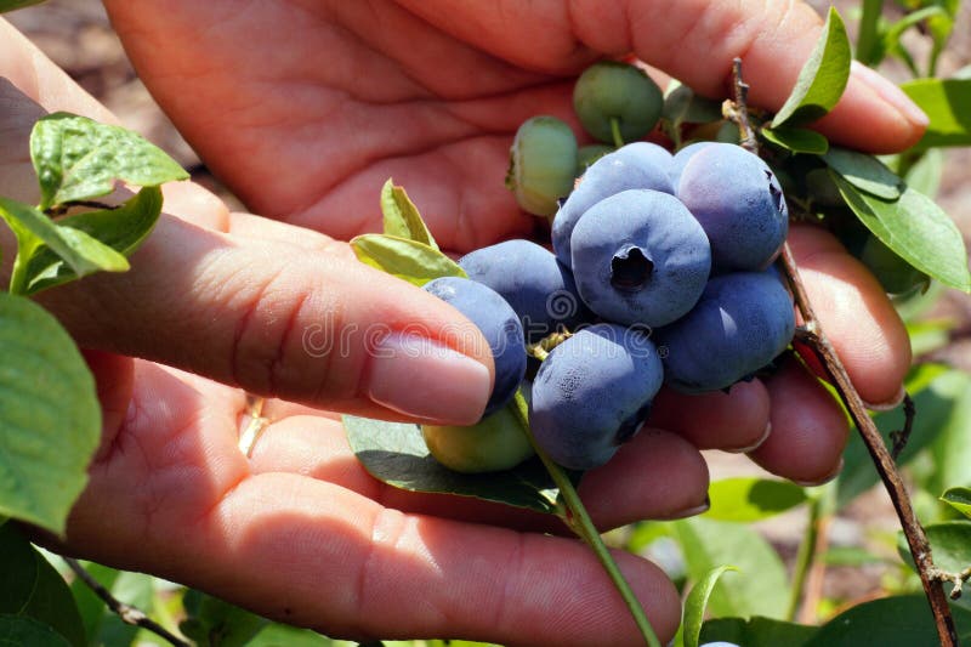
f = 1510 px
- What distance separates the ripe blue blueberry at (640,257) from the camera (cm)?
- 19.0 centimeters
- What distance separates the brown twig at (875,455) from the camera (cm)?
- 19.4 centimeters
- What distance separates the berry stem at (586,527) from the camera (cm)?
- 19.5 centimeters
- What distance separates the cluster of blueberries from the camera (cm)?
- 19.0 centimeters
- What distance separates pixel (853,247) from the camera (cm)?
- 24.3 centimeters
